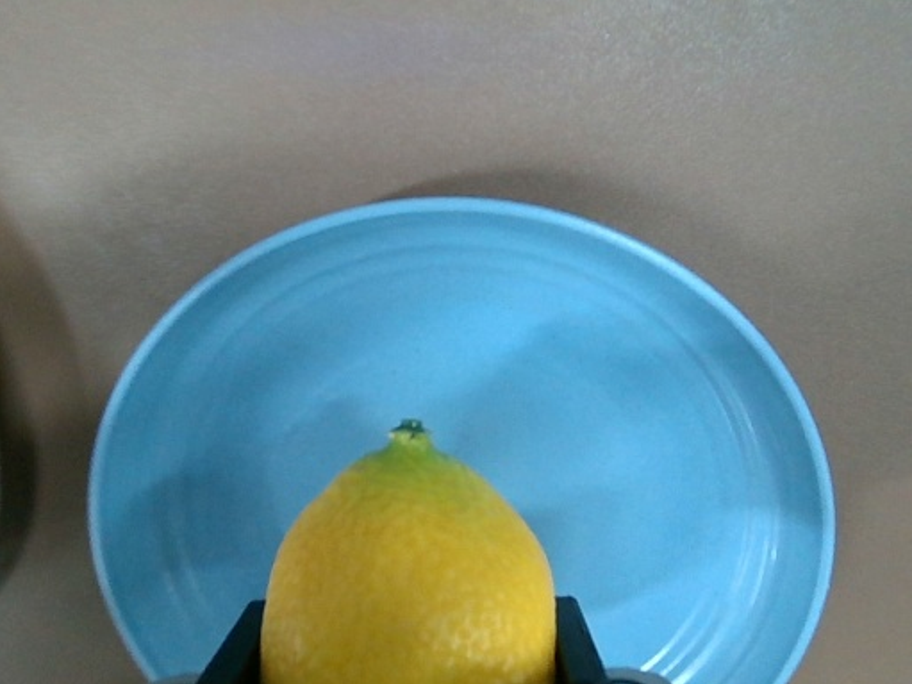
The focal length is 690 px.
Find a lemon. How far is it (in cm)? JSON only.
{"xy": [409, 620], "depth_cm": 11.2}
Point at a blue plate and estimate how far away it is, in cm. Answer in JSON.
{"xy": [580, 368], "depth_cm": 18.2}
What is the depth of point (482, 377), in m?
0.185
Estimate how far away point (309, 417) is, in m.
0.193
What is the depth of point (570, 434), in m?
0.188
